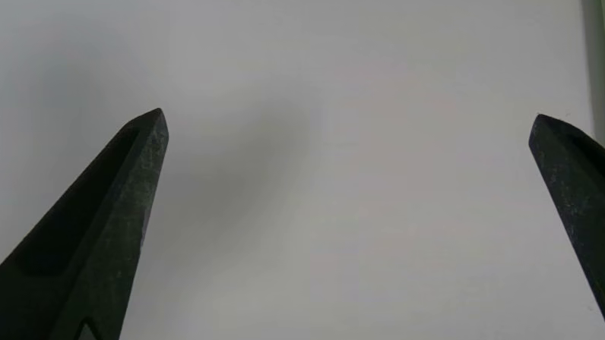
Q: How far is the spot at pixel (x=92, y=252) from where the picture was taken (centimeters)? Answer in JSON.
A: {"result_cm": 8.0}
Q: How far back from the lens is the spot at pixel (x=579, y=36) (centimeters)? Answer in JSON.
A: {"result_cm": 28.2}
Q: Based on this photo, what's the distance between the spot at pixel (x=92, y=252) and the spot at pixel (x=579, y=36) (centimeters)? Answer in JSON.
A: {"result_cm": 29.8}
